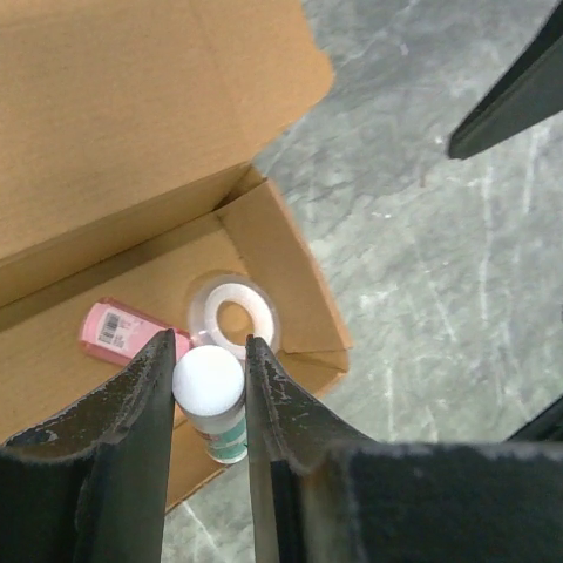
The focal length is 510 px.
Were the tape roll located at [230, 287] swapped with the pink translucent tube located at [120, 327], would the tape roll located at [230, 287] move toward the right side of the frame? no
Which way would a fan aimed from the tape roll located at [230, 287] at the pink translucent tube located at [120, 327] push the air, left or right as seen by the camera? left
